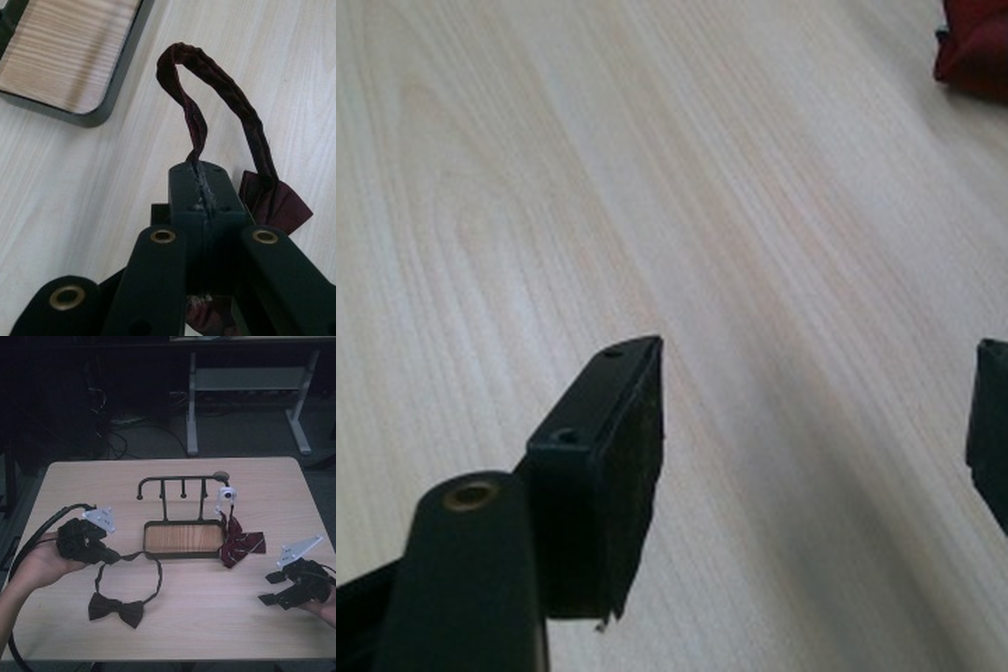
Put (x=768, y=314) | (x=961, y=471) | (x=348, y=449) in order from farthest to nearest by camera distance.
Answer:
(x=348, y=449) > (x=768, y=314) > (x=961, y=471)

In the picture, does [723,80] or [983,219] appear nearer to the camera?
[983,219]

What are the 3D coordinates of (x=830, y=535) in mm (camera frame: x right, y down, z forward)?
(35, 44, 131)

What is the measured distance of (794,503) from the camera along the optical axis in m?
0.135

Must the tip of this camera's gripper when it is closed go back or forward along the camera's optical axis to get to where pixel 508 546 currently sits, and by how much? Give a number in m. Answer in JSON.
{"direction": "back", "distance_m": 0.050}

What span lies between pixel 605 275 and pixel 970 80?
0.105 metres

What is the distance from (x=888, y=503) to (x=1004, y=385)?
0.056 metres

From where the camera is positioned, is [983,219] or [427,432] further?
[427,432]

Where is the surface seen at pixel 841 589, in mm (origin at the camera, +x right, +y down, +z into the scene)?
(36, 55, 127)

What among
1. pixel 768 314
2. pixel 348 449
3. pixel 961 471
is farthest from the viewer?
pixel 348 449

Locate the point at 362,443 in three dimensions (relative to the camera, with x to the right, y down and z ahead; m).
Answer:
(-0.078, 0.028, 0.168)

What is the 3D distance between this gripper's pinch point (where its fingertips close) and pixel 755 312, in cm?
4.2

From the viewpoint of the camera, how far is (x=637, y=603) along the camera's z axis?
5.42 inches

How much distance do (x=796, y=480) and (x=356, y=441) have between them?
0.113 metres

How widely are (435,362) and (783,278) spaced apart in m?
0.093

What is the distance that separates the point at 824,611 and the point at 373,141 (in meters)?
0.183

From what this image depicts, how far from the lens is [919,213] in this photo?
0.477 ft

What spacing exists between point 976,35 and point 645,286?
101 millimetres

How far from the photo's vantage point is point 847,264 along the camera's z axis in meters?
0.147

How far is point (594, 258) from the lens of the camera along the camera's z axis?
16.5 centimetres

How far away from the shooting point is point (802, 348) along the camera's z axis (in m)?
0.144

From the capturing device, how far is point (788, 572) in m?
0.131

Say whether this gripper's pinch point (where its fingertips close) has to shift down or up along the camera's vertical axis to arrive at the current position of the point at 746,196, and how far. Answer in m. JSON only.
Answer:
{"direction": "up", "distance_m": 0.043}

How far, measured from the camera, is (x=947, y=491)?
0.126 m

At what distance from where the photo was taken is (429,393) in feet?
0.549

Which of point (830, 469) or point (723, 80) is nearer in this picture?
point (830, 469)

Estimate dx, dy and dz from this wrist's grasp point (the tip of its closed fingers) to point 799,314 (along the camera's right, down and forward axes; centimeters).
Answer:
(0.7, -1.2, 3.6)
